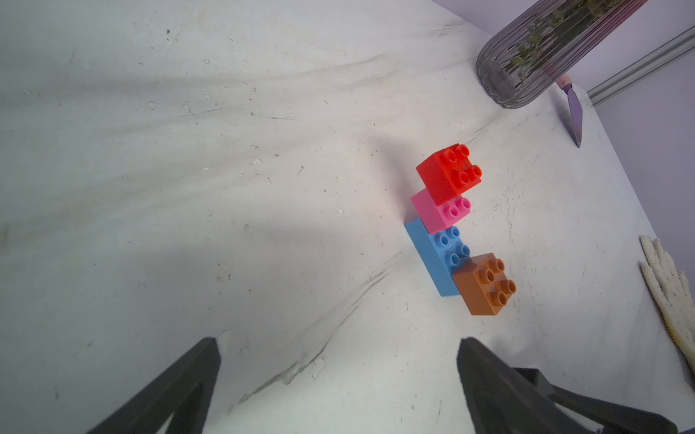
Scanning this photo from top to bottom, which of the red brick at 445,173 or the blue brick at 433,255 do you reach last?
The blue brick.
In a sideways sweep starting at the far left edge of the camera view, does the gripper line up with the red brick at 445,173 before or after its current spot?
After.
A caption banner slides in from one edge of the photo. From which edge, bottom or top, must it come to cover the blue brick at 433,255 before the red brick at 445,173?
Bottom.
